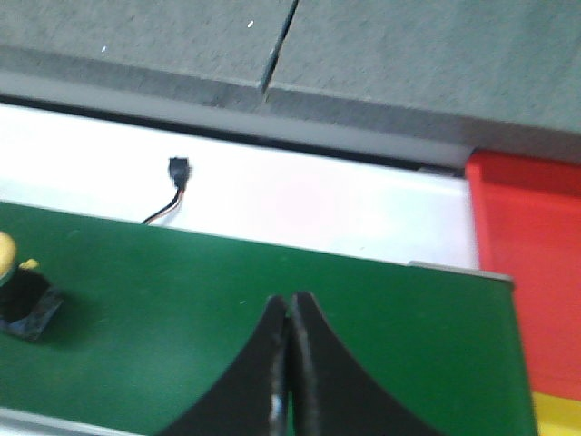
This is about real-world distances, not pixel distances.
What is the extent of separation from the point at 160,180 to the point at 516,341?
0.352 metres

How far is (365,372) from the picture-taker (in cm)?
7.7

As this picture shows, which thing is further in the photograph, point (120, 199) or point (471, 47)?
point (471, 47)

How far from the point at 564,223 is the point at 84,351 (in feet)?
1.482

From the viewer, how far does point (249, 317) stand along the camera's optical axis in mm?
309

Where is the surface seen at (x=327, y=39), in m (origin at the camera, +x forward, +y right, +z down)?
(0.486, 0.043, -0.181)

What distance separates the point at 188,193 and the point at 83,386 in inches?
8.75

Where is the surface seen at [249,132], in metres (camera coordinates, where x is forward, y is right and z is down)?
(0.502, -0.043, -0.085)

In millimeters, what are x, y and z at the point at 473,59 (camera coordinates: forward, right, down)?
(475, 196, -156)

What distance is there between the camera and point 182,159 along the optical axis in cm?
47.1

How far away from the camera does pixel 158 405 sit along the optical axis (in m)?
0.272

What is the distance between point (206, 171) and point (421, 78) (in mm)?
241

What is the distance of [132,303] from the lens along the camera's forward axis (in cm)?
31.0

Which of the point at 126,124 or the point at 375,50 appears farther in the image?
the point at 126,124

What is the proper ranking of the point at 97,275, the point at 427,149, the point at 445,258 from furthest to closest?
1. the point at 427,149
2. the point at 445,258
3. the point at 97,275

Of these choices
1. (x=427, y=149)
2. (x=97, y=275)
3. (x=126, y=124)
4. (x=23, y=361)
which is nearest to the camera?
(x=23, y=361)

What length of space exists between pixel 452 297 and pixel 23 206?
1.100ft

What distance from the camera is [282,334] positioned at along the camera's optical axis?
0.090 metres

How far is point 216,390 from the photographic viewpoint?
7.2 cm

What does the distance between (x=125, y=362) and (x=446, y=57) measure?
1.370 ft

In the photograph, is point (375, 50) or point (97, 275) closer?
point (97, 275)

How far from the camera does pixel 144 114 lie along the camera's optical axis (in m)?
0.512

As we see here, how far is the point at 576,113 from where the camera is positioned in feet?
1.398
